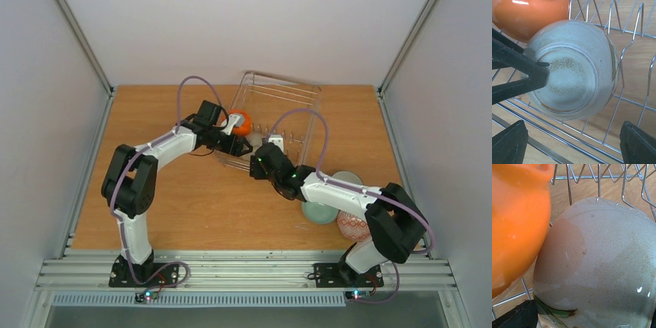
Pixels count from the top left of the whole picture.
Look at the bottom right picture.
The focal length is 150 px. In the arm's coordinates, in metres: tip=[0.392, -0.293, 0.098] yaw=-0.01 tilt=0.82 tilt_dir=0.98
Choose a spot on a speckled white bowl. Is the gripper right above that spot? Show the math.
Speckled white bowl: at (603, 268)
Going straight down, the gripper lands at: (591, 309)
Error right in the picture ≈ -0.007 m, after correcting for the viewing angle (in raw pixels, the point is right of the landing spot)
Error up in the picture ≈ 0.023 m
Picture right, in the arm's axes = (cos(yaw), sin(yaw)) = (cos(-0.01), sin(-0.01)) = (1.000, -0.010)
Picture up, in the arm's axes = (-sin(yaw), cos(yaw)) = (0.010, 1.000)
Move = error right × picture right + error up × picture up = -0.007 × (1.000, -0.010) + 0.023 × (0.010, 1.000) = (-0.007, 0.023) m
New position = tip + move = (0.392, -0.293) + (-0.007, 0.023) = (0.385, -0.270) m
Length of the move = √((-0.007)² + 0.023²) = 0.024 m
Lined up (within 0.02 m)? 0.024 ≥ 0.02, so no
